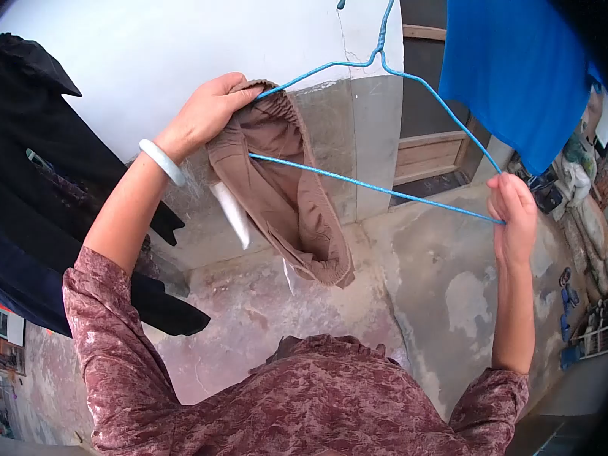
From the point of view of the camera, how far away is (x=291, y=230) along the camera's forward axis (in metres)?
0.482

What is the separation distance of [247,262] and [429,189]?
1499 millimetres

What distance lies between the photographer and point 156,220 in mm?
680

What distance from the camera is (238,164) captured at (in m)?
0.286

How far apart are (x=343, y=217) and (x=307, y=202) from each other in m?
1.208

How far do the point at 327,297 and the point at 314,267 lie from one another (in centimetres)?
104.7

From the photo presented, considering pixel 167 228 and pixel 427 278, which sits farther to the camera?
pixel 427 278

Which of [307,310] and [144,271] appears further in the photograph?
[307,310]

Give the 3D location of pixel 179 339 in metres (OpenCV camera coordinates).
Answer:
(-0.891, 0.804, 1.370)

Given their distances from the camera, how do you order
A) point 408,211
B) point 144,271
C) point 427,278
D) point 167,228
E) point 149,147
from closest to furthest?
point 149,147 < point 167,228 < point 144,271 < point 427,278 < point 408,211

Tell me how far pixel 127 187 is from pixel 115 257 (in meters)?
0.082

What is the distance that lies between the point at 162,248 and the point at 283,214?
4.181 ft

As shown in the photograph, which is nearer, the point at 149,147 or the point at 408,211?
the point at 149,147

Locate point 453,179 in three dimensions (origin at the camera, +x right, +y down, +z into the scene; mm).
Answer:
(1269, -421, 1650)

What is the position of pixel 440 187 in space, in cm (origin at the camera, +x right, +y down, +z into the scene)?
(111.3, -33.6, 164.0)

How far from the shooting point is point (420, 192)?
1648 mm

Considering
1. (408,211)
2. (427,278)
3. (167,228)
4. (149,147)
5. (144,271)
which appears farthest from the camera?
(408,211)

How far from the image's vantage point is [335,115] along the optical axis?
0.913 metres

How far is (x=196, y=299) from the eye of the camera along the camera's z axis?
152.6cm

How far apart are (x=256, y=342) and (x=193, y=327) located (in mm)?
873

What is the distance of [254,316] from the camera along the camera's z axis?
4.640 ft

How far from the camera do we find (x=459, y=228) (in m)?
1.472

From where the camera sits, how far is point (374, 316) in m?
1.320
